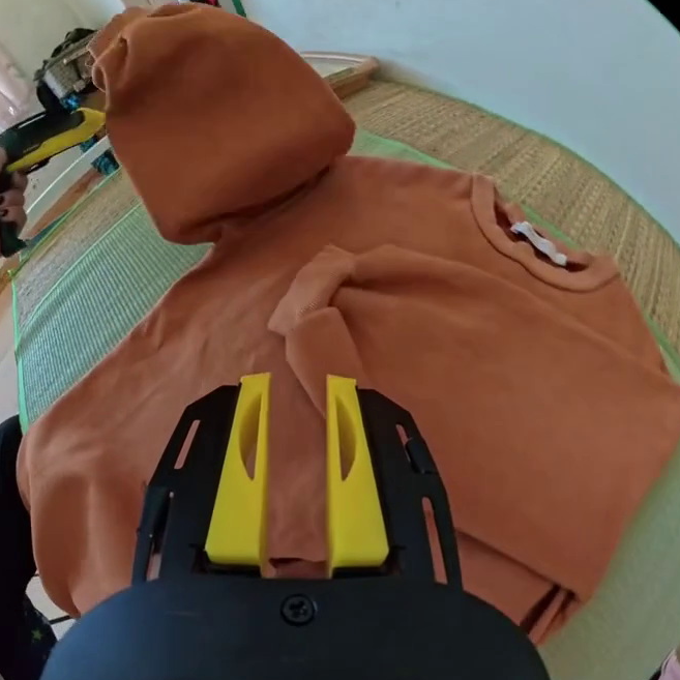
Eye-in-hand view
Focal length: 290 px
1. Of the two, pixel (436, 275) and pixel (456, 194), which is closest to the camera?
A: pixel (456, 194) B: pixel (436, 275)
B
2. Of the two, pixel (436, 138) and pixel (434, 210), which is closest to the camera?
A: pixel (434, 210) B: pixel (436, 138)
A
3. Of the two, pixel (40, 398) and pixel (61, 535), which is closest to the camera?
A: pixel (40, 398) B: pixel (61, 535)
B
